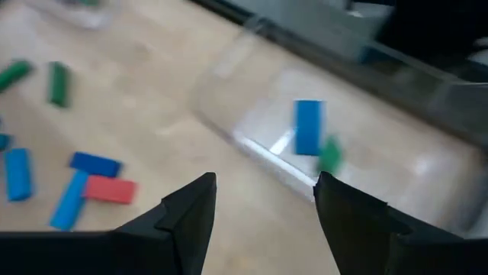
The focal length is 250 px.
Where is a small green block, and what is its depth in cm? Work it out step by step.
Position in the image: (330, 155)
Edge pixels: (321, 153), (341, 158)
Size in the image = √((341 - 321)² + (158 - 153)²) = 21 px
Physical size ≈ 2.4 cm
Depth = focal length × physical size / size in the image = 250 × 2.4 / 21 = 28.6 cm
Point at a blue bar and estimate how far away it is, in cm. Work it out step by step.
Position in the image: (308, 127)
Edge pixels: (309, 99), (309, 155)
Size in the image = 155 - 99 = 56 px
Physical size ≈ 6.8 cm
Depth = focal length × physical size / size in the image = 250 × 6.8 / 56 = 30.4 cm
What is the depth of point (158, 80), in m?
0.381
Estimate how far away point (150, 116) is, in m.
0.362
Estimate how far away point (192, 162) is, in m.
0.328
